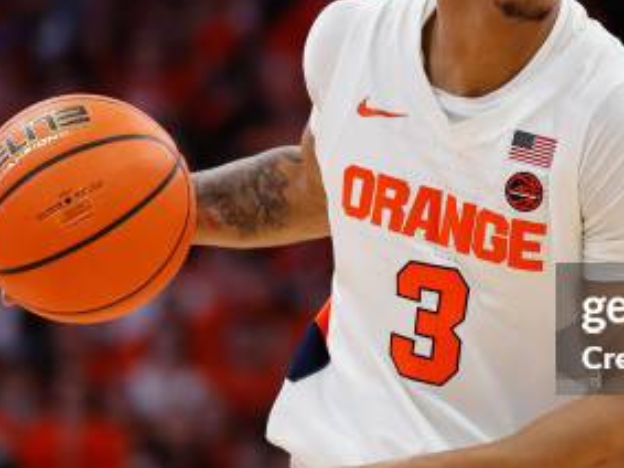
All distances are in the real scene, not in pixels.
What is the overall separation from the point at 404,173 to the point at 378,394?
17.3 inches

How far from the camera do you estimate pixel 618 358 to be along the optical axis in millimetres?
8101

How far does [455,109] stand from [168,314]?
13.9 meters

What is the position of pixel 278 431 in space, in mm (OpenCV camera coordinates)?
(-65, 388, 8893)

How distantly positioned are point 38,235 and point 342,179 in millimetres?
617

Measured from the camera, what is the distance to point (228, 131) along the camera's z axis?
78.5 feet

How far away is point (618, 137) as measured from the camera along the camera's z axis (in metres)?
8.32

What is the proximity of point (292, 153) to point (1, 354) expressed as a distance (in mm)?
12575

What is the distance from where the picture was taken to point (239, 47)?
82.2ft

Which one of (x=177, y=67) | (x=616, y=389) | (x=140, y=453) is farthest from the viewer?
(x=177, y=67)

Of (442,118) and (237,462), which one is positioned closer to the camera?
(442,118)

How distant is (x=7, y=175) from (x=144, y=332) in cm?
1338

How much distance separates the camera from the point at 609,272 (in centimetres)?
832

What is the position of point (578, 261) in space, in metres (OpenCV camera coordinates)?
(0.50, 0.05, 8.52)

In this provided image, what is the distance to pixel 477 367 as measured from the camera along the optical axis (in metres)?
8.59

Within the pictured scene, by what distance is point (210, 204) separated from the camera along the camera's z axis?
32.6 ft

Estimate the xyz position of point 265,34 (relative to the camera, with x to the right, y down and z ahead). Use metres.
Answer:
(-0.26, -1.11, 25.15)

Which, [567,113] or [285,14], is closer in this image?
[567,113]

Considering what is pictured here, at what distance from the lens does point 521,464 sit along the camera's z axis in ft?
26.1

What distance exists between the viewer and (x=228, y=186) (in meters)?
10.0

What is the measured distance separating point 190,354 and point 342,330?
44.2 feet

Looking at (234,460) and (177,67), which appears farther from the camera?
(177,67)

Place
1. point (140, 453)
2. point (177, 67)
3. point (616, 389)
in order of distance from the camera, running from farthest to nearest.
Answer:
point (177, 67) → point (140, 453) → point (616, 389)
